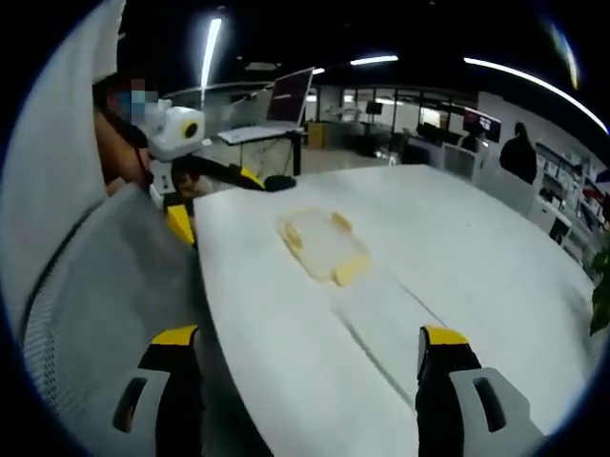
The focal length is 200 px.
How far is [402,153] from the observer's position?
12.782 feet

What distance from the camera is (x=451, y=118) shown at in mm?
3441

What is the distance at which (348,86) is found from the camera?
4434 millimetres

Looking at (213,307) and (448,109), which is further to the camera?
(448,109)

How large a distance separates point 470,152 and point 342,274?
202.2 centimetres

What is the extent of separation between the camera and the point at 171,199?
0.624 feet

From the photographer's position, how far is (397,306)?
0.237m

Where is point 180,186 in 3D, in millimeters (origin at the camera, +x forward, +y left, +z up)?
(257, 194, 73)

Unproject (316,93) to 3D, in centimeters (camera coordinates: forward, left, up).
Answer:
(461.9, -24.3, 390.8)

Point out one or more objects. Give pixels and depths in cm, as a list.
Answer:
- dark monitor (291, 93): 64.9 cm

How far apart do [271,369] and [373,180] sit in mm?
641

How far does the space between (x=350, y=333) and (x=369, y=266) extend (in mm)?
123

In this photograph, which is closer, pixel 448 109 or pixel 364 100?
pixel 448 109

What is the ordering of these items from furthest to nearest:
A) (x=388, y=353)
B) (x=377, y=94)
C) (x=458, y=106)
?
(x=377, y=94) → (x=458, y=106) → (x=388, y=353)

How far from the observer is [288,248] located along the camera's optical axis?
13.14 inches

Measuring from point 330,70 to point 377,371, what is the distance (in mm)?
6273

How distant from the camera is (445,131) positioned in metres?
3.317

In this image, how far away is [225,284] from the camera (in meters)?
0.262
